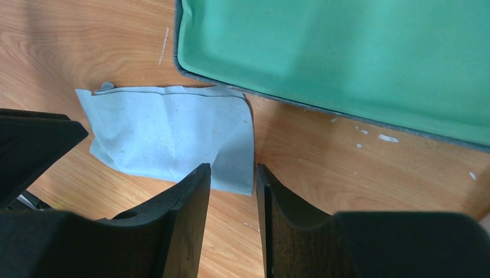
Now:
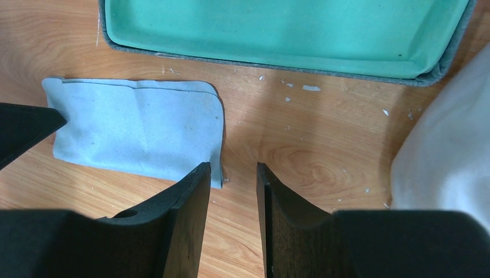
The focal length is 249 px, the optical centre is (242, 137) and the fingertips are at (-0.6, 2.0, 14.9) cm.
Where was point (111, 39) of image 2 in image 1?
[180, 64]
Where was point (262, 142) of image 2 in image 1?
[322, 183]
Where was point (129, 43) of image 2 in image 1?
[199, 71]
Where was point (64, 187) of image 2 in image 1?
[106, 191]
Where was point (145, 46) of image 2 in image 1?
[216, 76]
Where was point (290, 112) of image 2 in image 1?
[359, 159]
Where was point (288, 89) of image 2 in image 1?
[361, 135]
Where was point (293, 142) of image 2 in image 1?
[357, 188]
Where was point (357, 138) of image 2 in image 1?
[432, 196]
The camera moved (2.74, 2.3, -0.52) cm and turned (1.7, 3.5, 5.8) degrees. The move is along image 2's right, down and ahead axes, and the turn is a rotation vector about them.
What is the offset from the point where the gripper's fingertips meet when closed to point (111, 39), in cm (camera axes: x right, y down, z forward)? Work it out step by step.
Same point in image 1: (180, 64)
Lens distortion: small
Without the rotation = (180, 64) rotated by (-1.7, -3.5, -5.8) degrees = (157, 78)
Parallax in x = 157 − 111 = 46 px
Pixels from centre = 157 − 242 = -85 px
Depth = (focal length × move right − pixels from centre × move ahead) ÷ parallax = (249 × 2.74 − (-85) × (-0.52)) ÷ 46 = (682.26 − 44.2) ÷ 46 = 638.06 ÷ 46 = 13.9 cm
Right of the camera = (x − centre x) × depth ÷ focal length = (111 − 242) × 13.9 ÷ 249 = -7.3 cm
Down from the camera = (y − centre y) × depth ÷ focal length = (39 − 137) × 13.9 ÷ 249 = -5.5 cm
Offset = (right, down, depth) − fingertips = (-7.3, -5.5, 13.9) − (-0.6, 2.0, 14.9) = (-6.7, -7.5, -1.0) cm
Between the fingers? no
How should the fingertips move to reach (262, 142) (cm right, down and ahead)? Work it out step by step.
Same point in image 1: (322, 183)
Lens distortion: small
Without the rotation = (322, 183) rotated by (-1.7, -3.5, -5.8) degrees = (310, 182)
Parallax in x = 310 − 262 = 48 px
Pixels from centre = 310 − 242 = 68 px
Depth = (focal length × move right − pixels from centre × move ahead) ÷ parallax = (249 × 2.74 − 68 × (-0.52)) ÷ 48 = (682.26 − (-35.36)) ÷ 48 = 717.62 ÷ 48 = 15.0 cm
Right of the camera = (x − centre x) × depth ÷ focal length = (262 − 242) × 15.0 ÷ 249 = 1.2 cm
Down from the camera = (y − centre y) × depth ÷ focal length = (142 − 137) × 15.0 ÷ 249 = 0.3 cm
Offset = (right, down, depth) − fingertips = (1.2, 0.3, 15.0) − (-0.6, 2.0, 14.9) = (1.8, -1.7, 0.1) cm
Between the fingers? maybe
